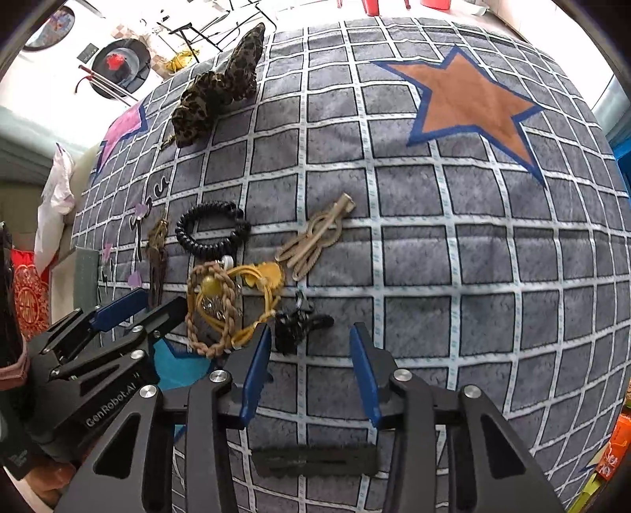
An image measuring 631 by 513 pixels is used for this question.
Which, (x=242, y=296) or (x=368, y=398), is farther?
(x=242, y=296)

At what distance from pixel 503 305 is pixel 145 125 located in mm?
428

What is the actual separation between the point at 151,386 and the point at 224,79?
0.199 m

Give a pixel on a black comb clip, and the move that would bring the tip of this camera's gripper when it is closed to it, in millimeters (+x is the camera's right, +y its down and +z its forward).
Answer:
(290, 331), offset (-11, -3, -1)

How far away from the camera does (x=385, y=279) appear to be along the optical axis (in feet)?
0.414

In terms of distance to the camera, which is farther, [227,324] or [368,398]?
[227,324]

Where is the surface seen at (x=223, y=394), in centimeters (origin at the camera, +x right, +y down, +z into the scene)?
(-2.9, 4.2, 7.1)

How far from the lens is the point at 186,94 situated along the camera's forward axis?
140mm

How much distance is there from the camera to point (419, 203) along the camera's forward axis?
0.126 meters

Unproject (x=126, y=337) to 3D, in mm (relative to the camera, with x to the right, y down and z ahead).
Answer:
(-102, 38, 104)

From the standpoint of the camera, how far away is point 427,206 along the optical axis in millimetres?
124

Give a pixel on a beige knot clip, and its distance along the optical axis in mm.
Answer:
(316,241), 139 mm

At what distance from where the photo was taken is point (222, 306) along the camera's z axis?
0.473ft

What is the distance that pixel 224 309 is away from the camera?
0.435 ft

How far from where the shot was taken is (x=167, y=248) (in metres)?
0.178

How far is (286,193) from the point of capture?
15.0 cm

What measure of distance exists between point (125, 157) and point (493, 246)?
41.0cm

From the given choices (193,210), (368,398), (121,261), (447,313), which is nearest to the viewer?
(368,398)

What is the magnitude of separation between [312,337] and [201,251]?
0.095 meters
